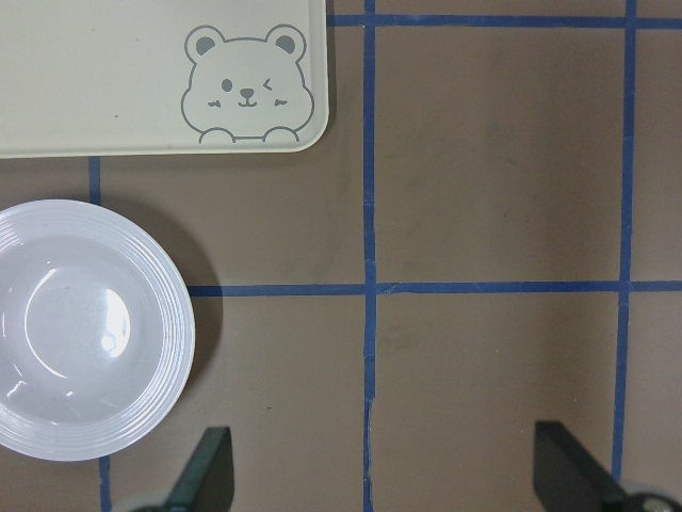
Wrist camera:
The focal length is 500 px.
- What's the range from the camera to the cream tray at (107, 76), in centimetres? Answer in JSON.
- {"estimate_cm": 43.3}
- Please tell me the depth of the spot at pixel (180, 349) as seen from the camera. [centimetres] Answer in JSON.
- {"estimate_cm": 43.4}
- In this picture, how far from the camera is the round white plate at (85, 330), in centimetres? Answer in JSON.
- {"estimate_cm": 44.9}
